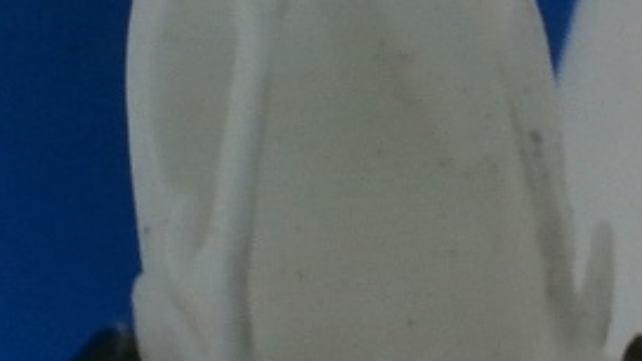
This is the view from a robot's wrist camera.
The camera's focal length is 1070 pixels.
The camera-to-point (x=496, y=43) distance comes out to 16.7 cm.
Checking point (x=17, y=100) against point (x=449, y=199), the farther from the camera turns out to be point (x=17, y=100).
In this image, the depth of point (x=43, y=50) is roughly 17.1 cm.
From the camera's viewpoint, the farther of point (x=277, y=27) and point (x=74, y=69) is point (x=74, y=69).
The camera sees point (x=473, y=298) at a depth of 11.2 cm.
